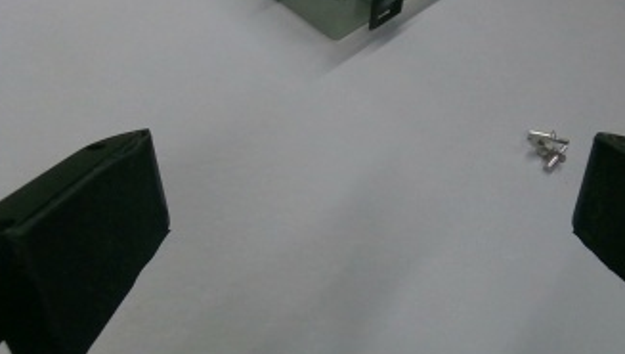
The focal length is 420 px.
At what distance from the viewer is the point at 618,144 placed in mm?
74

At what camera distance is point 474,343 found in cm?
16.1

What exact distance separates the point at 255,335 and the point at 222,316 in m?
0.015

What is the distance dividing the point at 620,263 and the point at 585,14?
0.930 feet

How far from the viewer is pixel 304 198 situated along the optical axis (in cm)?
19.4

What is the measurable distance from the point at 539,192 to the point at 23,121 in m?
0.259

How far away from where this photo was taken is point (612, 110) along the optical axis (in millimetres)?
233

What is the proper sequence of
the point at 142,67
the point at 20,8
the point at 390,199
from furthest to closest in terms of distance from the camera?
the point at 20,8
the point at 142,67
the point at 390,199

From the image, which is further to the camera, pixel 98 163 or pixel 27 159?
pixel 27 159

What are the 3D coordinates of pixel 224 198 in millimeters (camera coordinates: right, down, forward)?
(-40, 10, 193)

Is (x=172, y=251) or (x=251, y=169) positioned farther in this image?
(x=251, y=169)

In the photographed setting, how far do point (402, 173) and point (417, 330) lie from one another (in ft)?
0.247

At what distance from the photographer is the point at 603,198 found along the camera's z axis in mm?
77

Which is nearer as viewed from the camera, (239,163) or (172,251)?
(172,251)

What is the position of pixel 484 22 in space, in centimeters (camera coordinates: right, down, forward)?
(11.6, -10.5, 27.1)

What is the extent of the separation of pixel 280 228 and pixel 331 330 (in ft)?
0.161

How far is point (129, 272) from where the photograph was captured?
3.12 inches

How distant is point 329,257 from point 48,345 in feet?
0.409

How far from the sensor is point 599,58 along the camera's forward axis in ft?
0.844

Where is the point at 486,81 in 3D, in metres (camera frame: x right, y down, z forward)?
(0.104, -0.057, 0.241)

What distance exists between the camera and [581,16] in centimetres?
28.0

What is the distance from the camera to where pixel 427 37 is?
0.852 feet

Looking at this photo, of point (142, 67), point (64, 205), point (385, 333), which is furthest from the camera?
point (142, 67)
